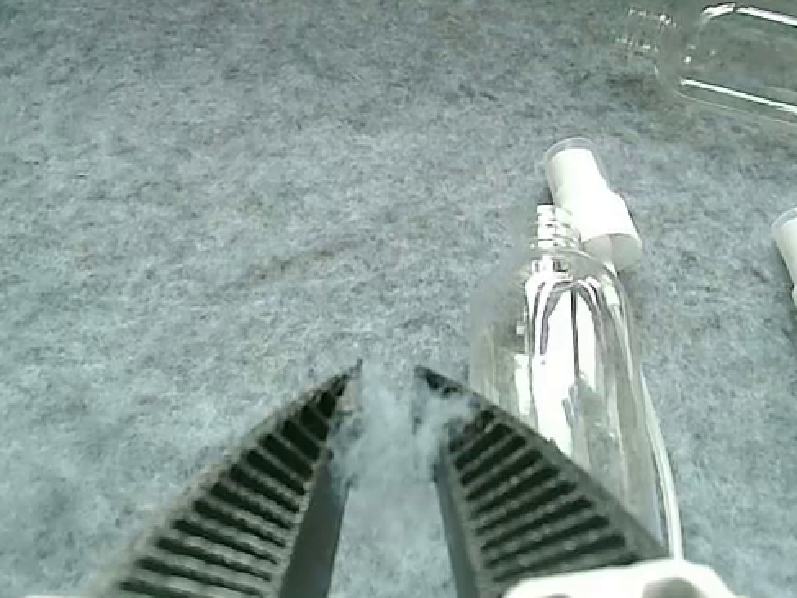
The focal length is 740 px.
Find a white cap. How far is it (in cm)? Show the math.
Location: (580, 189)
Opposite edges: (571, 216), (614, 193)
Size in the image = √((614 - 571)² + (216 - 193)²) = 49 px
Actual size ≈ 1.7 cm
Distance = focal length · actual size / size in the image = 740 · 1.7 / 49 = 25.7 cm
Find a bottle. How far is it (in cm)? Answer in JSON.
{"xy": [743, 53], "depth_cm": 33.1}
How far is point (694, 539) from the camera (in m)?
0.194
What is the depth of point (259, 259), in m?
0.233
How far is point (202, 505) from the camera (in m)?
0.095
